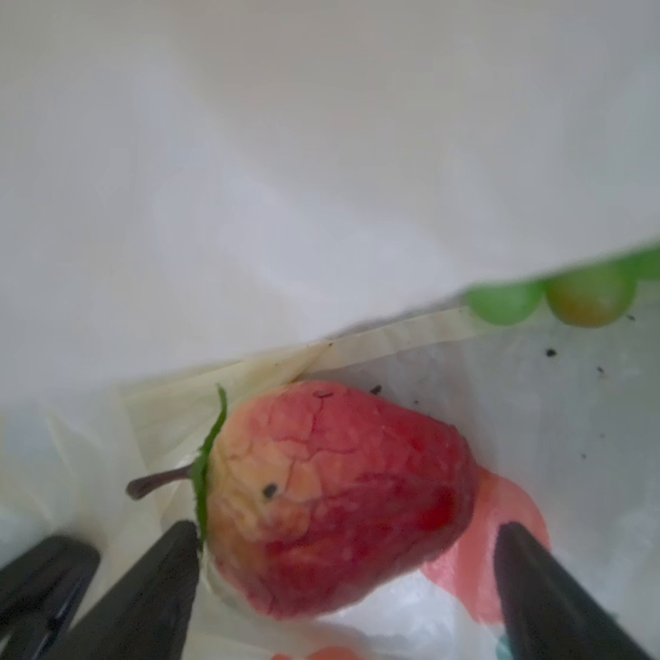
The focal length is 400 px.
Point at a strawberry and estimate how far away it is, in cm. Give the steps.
Pixel: (338, 490)
Edge pixels: (210, 552), (444, 423)
Span in the image = sqrt((444 - 210)^2 + (552 - 423)^2) = 267 px
True span ≈ 6.1 cm
Distance = focal length * true span / span in the image = 400 * 6.1 / 267 = 9.1 cm
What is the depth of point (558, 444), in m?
0.109
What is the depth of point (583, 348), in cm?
10.5
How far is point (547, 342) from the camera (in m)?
0.106
